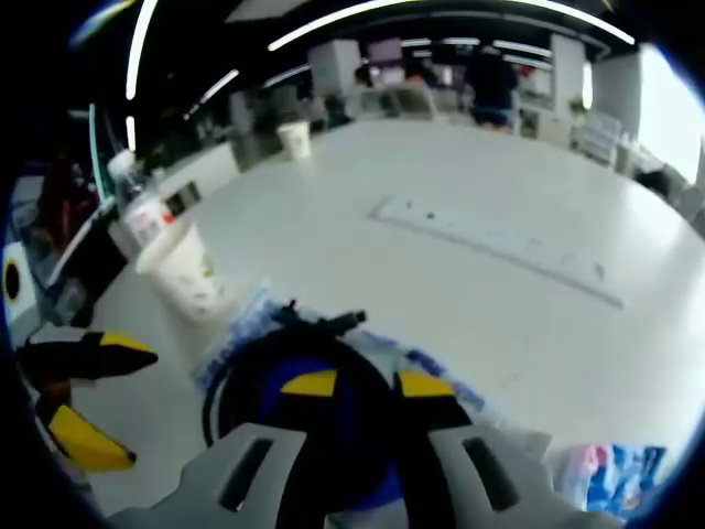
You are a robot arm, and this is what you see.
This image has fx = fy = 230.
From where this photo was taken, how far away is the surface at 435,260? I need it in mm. about 192 mm
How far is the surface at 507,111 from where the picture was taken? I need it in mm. about 1460 mm
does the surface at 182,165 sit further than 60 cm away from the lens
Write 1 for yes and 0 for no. 1
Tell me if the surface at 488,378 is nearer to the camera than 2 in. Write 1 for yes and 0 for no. 0
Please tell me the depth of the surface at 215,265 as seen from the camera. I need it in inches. about 10 in
